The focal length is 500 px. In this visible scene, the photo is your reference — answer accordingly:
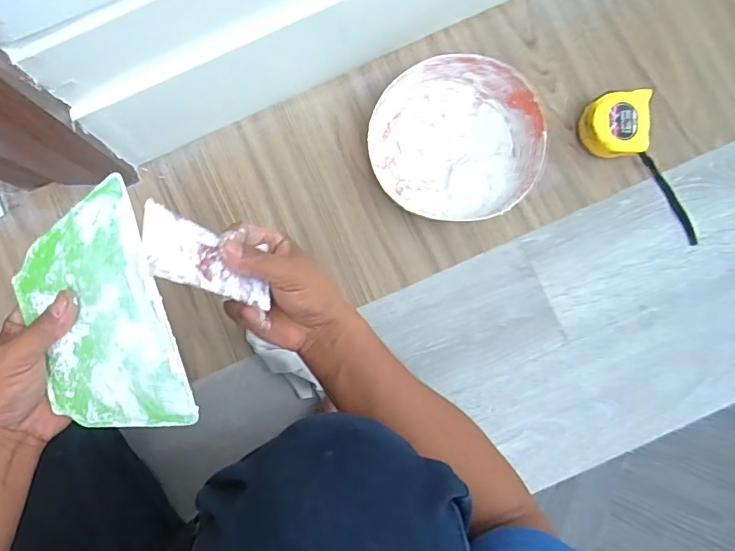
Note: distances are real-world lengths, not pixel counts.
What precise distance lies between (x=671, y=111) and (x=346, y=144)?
1.417 feet

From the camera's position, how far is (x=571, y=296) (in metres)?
0.689

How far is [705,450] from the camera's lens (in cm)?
71.5

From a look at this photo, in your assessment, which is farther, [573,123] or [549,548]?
[573,123]

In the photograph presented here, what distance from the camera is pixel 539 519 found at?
417 millimetres

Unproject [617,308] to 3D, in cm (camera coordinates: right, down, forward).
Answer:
(31.2, 4.2, 69.9)

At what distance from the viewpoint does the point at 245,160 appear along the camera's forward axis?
2.116 ft

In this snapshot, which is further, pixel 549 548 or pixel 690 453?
pixel 690 453

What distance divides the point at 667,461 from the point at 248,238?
618mm

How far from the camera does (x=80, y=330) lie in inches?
13.02

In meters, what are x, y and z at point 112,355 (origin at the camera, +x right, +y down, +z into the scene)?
(-0.179, 0.056, 0.325)

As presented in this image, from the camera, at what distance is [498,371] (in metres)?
0.678

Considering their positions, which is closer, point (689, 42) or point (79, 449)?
point (79, 449)

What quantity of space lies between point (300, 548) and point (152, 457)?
17.86 inches

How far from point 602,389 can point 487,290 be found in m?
0.189

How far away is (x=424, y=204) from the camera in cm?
67.1

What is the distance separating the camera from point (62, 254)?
0.330 m

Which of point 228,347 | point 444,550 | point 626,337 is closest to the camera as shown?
point 444,550

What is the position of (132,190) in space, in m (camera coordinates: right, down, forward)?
(-0.316, -0.114, 0.621)

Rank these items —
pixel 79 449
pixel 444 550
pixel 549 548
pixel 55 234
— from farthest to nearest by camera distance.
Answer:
1. pixel 79 449
2. pixel 549 548
3. pixel 55 234
4. pixel 444 550

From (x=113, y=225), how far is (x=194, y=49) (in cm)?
26.4

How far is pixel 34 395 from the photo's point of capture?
32.9 cm

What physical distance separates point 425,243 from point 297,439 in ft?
1.396
